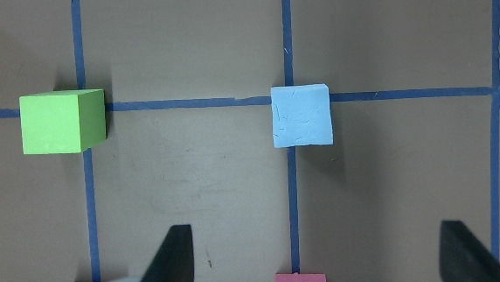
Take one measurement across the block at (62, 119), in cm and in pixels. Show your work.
Physical span ≈ 6.3 cm
Edges: (61, 91), (64, 152)
Span in pixels = √((64 - 61)² + (152 - 91)²) = 61 px
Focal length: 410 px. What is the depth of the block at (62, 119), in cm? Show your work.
Depth = focal length × physical span / span in pixels = 410 × 6.3 / 61 = 42.3 cm
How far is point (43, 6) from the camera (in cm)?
46.5
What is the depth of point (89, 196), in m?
0.48
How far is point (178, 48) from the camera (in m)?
0.47
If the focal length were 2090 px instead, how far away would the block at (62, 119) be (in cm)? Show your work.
Depth = focal length × physical span / span in pixels = 2090 × 6.3 / 61 = 215.9 cm
